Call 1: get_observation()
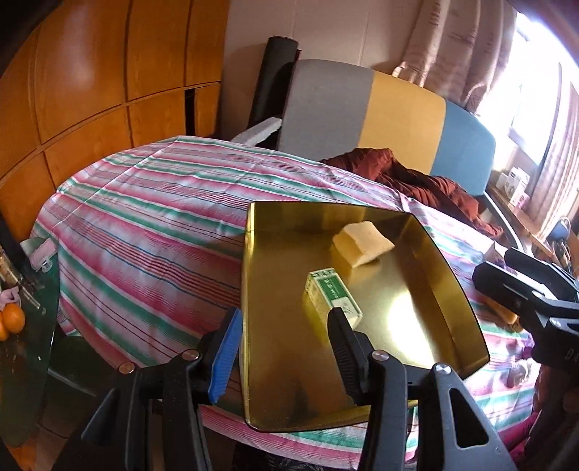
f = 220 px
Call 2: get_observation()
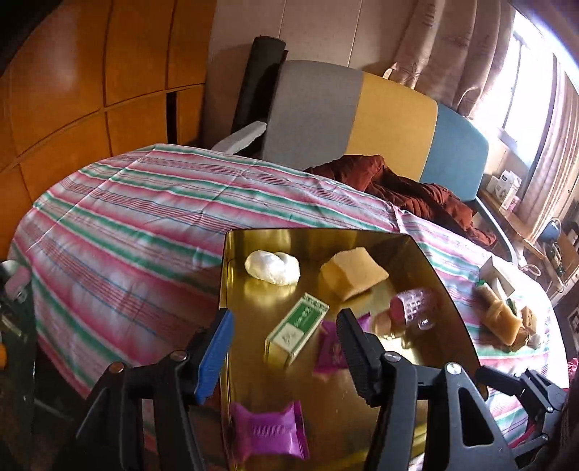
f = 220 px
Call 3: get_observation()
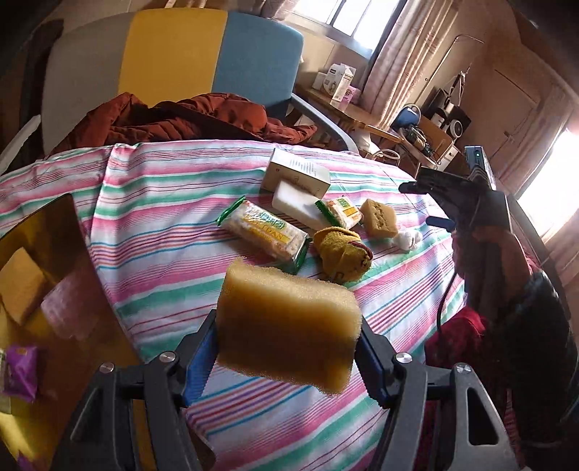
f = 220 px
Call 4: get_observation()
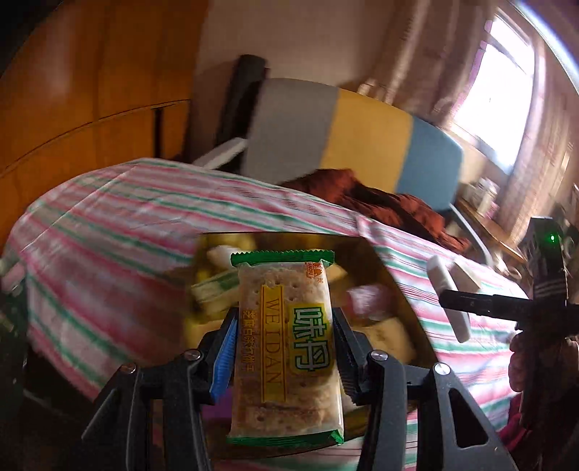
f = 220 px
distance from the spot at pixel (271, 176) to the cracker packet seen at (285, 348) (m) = 1.035
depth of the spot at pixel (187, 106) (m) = 1.060
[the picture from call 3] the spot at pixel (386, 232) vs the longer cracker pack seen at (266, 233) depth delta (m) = 0.095
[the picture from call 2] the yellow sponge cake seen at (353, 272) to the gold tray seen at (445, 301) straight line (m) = 0.137
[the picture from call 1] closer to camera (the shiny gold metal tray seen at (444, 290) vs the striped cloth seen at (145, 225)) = shiny gold metal tray
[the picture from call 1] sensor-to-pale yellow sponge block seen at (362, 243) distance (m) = 0.291
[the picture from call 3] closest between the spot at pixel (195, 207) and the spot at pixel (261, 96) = spot at pixel (195, 207)
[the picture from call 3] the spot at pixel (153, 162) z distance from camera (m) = 0.281
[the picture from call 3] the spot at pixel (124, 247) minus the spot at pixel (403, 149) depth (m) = -1.320
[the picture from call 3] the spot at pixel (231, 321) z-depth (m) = 0.095
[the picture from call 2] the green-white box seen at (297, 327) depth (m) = 0.203
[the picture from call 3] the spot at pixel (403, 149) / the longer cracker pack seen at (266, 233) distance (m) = 1.823
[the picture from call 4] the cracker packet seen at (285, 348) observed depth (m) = 0.093
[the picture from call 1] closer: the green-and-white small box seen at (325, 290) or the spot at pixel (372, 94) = green-and-white small box seen at (325, 290)
